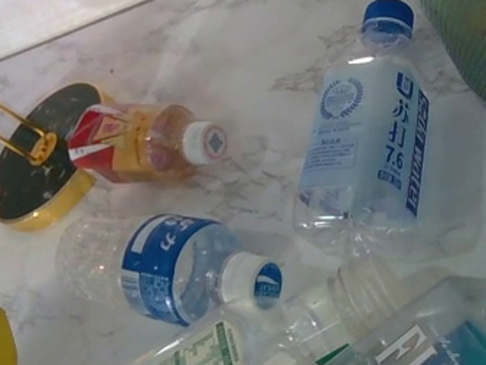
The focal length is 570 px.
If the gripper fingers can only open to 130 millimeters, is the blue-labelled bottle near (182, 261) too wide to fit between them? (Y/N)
N.
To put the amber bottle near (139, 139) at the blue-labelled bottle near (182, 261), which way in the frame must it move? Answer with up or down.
down
